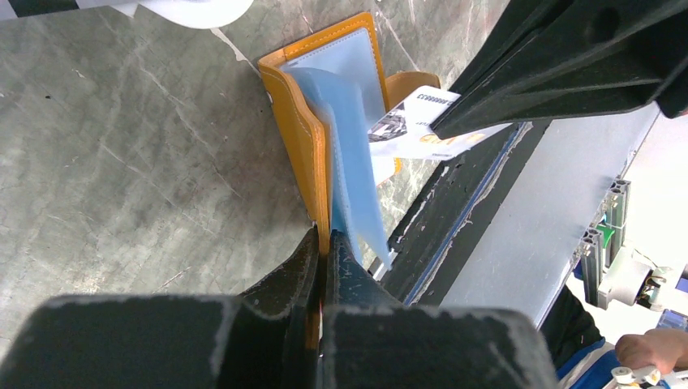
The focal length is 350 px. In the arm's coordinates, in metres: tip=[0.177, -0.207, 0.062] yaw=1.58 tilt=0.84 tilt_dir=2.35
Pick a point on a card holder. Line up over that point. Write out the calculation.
Card holder: at (337, 52)
Spot straight below the gripper: (266, 200)
Error right in the image ≈ 0.039 m
Error up in the image ≈ 0.077 m
Image right, in the arm's axes = (cos(yaw), sin(yaw)) = (cos(1.58), sin(1.58)) = (-0.009, 1.000)
Image up, in the arm's axes = (-sin(yaw), cos(yaw)) = (-1.000, -0.009)
Move = error right × image right + error up × image up = 0.039 × (-0.009, 1.000) + 0.077 × (-1.000, -0.009) = (-0.077, 0.038) m
Goal = tip + move = (0.177, -0.207) + (-0.077, 0.038) = (0.100, -0.169) m
Distance to move = √((-0.077)² + 0.038²) = 0.086 m
Lined up to begin with (within 0.02 m)? 0.086 ≥ 0.02, so no
